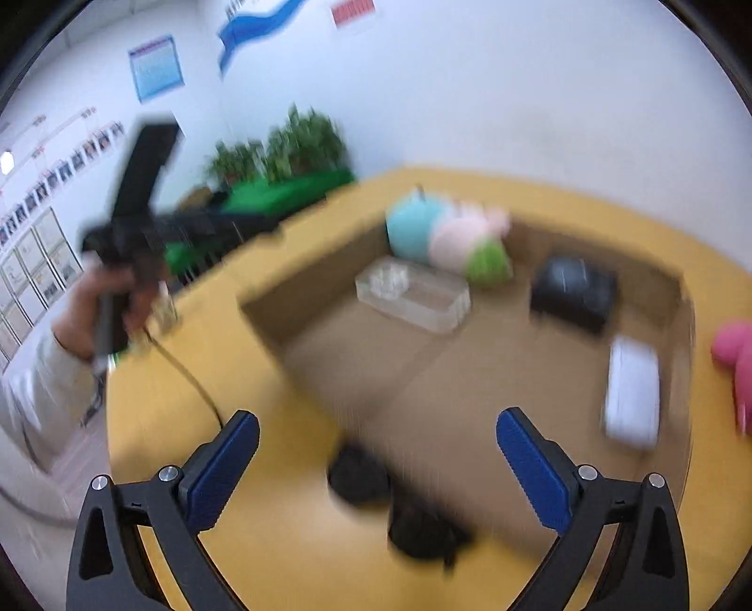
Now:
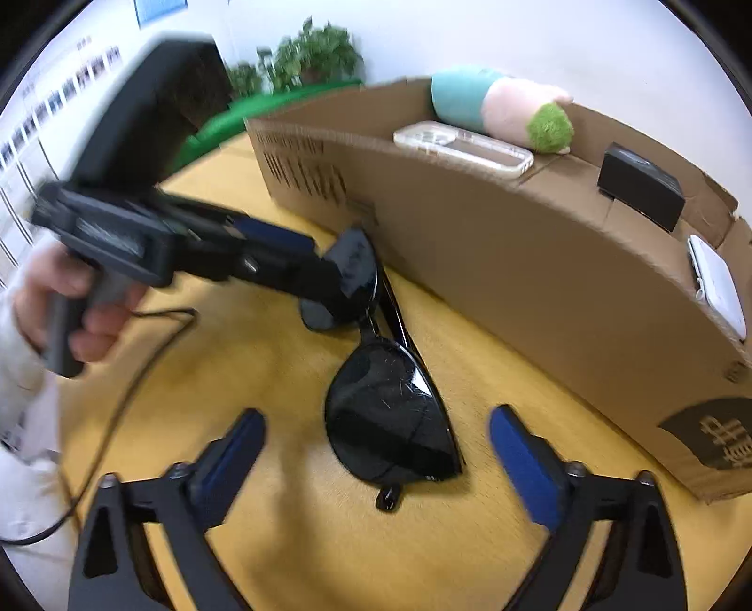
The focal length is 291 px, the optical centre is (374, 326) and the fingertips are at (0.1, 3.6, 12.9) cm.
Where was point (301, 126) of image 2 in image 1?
[276, 289]
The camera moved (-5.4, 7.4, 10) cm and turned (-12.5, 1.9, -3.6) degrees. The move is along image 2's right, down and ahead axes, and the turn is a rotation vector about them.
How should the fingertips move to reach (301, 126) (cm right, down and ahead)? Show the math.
Same point in image 1: (276, 289)
Lens distortion: too large to triangulate
Depth by eye ≈ 22.1 cm
Right of the camera ≈ -7.0 cm
Down from the camera ≈ -19.0 cm
From the fingertips = (right, down, depth) − fingertips = (-7.0, -19.0, 22.1) − (0.1, 3.6, 12.9) = (-7.1, -22.6, 9.2) cm
Is that point where the fingertips would close? no
